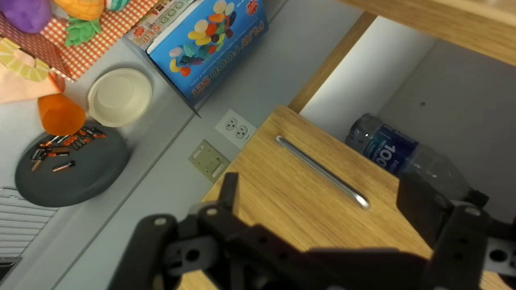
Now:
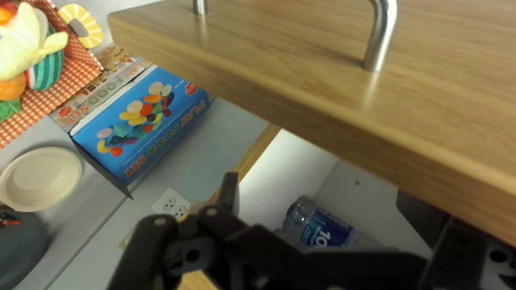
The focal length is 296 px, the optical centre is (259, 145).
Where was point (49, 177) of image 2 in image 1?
[125, 97]
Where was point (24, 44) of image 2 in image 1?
out of view
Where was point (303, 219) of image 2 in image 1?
[367, 135]
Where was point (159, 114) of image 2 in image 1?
[222, 35]
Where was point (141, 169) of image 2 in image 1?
[206, 90]
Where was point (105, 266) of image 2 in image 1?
[178, 177]
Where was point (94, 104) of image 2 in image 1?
[165, 23]
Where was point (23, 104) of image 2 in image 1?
[102, 25]
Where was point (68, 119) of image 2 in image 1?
[143, 38]
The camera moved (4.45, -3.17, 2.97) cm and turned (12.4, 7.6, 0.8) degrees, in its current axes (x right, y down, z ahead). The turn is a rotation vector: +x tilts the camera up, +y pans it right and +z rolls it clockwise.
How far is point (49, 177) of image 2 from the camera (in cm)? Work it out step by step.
Same point in image 1: (125, 97)
Lens distortion: small
Corrected for the turn = (125, 97) rotated by (-12.4, -7.6, -0.8) degrees = (76, 163)
Parallax in x = 76 − 49 = 27 px
Pixels from centre = 76 − 259 = -183 px
Depth = (focal length × move right − pixels from centre × move ahead) ÷ parallax = (296 × 4.45 − (-183) × 2.97) ÷ 27 = (1317.2 − (-543.51)) ÷ 27 = 1860.71 ÷ 27 = 68.9 cm
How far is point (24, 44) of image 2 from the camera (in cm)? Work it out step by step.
Same point in image 1: out of view, so can't triangulate
Depth by eye ≈ 43.2 cm
